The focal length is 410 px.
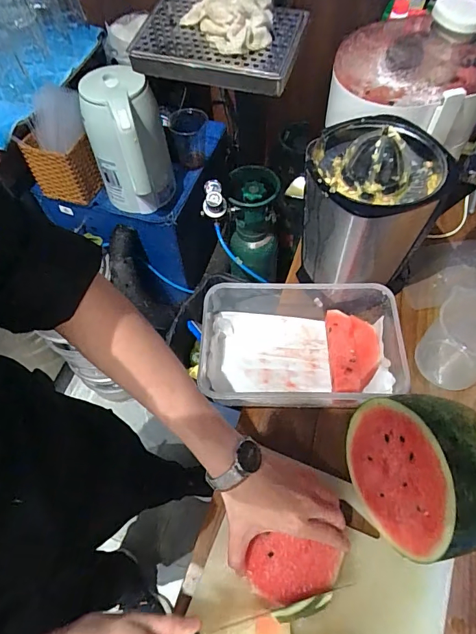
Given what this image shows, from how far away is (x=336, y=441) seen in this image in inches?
20.75

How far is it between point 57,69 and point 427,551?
45.69 inches

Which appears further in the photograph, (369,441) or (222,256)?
(222,256)

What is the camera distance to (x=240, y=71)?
57.2cm

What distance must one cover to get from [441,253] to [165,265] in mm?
719

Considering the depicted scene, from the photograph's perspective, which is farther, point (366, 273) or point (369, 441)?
point (366, 273)

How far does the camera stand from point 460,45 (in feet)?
1.782

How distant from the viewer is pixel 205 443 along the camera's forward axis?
0.381 meters

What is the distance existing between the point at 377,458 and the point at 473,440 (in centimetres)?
10.8

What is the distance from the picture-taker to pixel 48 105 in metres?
0.889

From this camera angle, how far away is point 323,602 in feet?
1.350

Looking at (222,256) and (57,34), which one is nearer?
(57,34)

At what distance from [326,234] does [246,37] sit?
11.92 inches

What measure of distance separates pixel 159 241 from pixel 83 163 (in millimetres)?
245

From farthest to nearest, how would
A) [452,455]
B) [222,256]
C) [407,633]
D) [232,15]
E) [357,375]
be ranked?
[222,256] → [232,15] → [357,375] → [407,633] → [452,455]

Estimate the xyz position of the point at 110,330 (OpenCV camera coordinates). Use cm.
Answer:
(-10.7, 1.2, 34.2)

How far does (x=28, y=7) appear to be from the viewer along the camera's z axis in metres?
0.862

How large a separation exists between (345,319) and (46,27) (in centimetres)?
93.8

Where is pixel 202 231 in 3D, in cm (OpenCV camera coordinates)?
(-9.8, -23.7, 113.3)

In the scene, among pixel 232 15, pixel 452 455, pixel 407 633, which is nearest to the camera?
pixel 452 455

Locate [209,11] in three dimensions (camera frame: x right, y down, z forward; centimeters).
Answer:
(-4.0, -43.0, 57.3)

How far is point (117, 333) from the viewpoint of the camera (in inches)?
13.53

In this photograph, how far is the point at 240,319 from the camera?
2.011 feet
